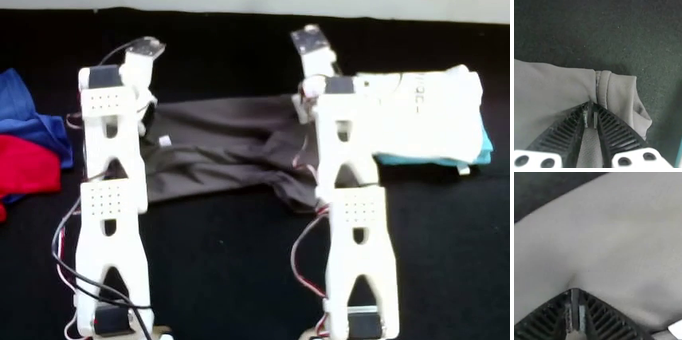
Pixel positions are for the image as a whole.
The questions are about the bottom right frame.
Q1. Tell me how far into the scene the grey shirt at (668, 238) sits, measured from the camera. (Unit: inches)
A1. Around 5.5 in

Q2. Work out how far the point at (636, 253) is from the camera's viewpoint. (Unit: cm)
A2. Around 14.2 cm

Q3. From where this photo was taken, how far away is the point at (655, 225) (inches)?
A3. Around 5.4 in

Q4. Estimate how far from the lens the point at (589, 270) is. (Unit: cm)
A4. Around 14.3 cm

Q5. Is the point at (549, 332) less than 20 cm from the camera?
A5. Yep

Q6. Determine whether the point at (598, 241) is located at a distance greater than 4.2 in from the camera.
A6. Yep

